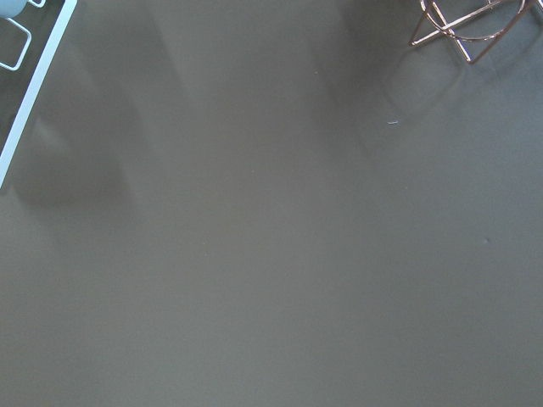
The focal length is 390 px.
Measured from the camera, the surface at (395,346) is 37 cm away.
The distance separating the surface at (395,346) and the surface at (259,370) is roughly 13 cm.
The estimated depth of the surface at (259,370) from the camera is 37 cm.
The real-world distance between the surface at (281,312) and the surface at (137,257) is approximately 15 cm.
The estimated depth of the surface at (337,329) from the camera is 37 cm.
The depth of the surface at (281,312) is 37 cm.
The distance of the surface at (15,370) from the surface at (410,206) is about 41 cm.
